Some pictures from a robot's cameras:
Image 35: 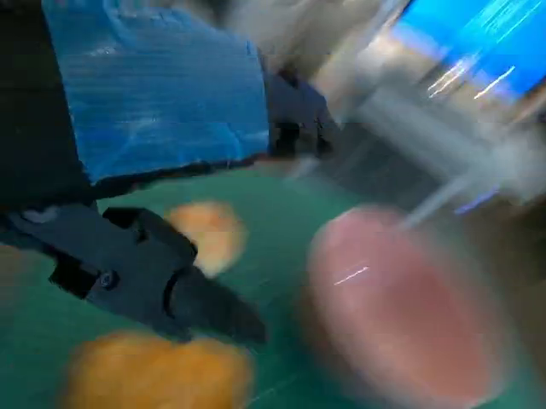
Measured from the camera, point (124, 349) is nineteen centimetres away.
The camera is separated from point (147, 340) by twenty centimetres.
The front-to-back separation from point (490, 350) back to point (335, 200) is seventeen centimetres.
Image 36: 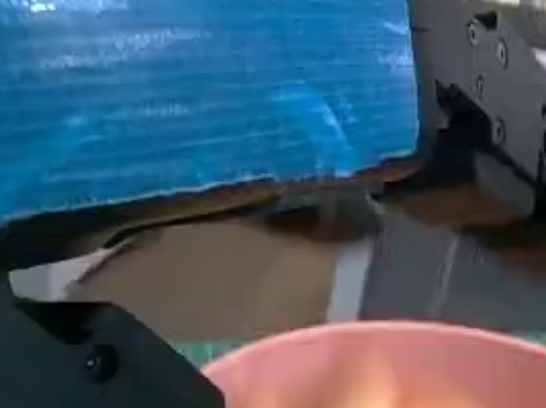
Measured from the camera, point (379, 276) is one hundred twenty-seven centimetres away.
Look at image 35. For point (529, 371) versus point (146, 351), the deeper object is point (529, 371).
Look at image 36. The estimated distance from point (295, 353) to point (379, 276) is one hundred three centimetres.
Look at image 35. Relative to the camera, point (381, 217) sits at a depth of twenty-nine centimetres.
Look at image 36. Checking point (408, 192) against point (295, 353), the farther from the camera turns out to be point (295, 353).
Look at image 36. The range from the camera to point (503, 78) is twelve centimetres.
